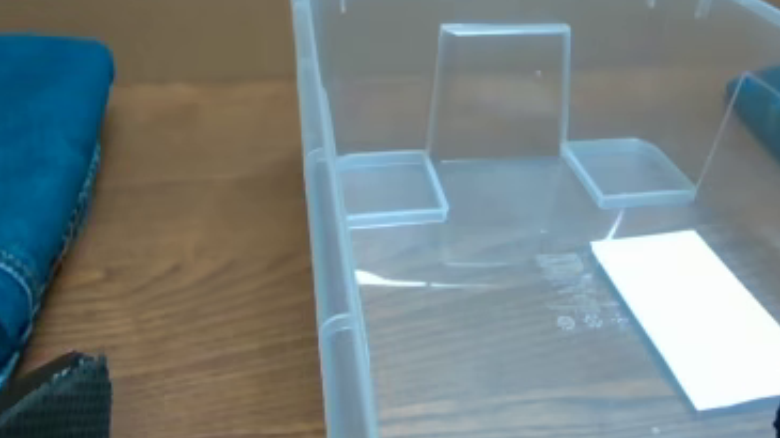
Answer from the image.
Question: Say the depth of the container. [m]
Answer: about 0.487 m

Question: Say the depth of the white label. [m]
Answer: about 0.340 m

Question: I'm curious how long the white label is. [m]
Answer: about 0.117 m

Question: Between the container at (558, 107) and the white label at (729, 353), what's the distance? [m]
Answer: about 0.205 m

